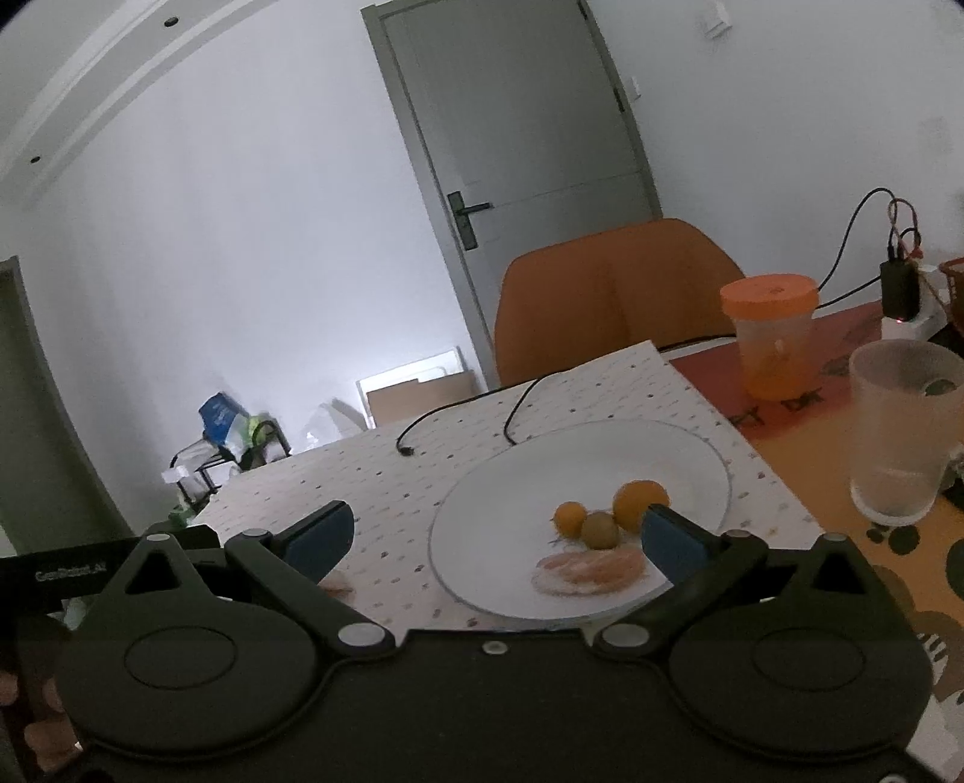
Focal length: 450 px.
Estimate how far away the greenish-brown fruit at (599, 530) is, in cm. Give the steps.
Actual span ≈ 2.5 cm
Endpoints: (581, 530), (620, 530)
Span in the image = 620 - 581 = 39 px
Depth = focal length * actual span / span in the image = 450 * 2.5 / 39 = 28.8 cm
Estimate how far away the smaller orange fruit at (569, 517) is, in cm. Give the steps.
Actual span ≈ 2.6 cm
Endpoints: (563, 537), (575, 501)
Span in the image = sqrt((575 - 563)^2 + (537 - 501)^2) = 38 px
Depth = focal length * actual span / span in the image = 450 * 2.6 / 38 = 30.8 cm
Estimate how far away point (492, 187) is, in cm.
155.1
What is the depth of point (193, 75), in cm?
132.3
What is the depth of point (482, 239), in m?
1.623
